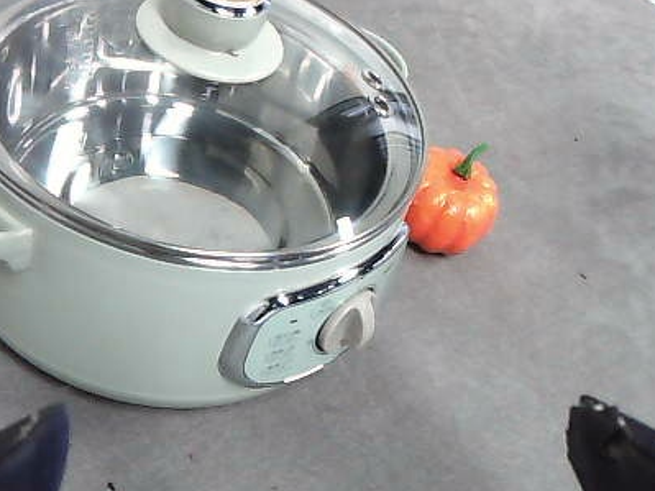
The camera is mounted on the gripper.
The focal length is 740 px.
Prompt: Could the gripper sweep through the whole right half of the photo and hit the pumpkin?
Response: Yes.

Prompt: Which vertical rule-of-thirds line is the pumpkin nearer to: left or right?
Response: Right.

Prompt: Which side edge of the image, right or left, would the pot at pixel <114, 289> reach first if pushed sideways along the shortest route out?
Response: Left.

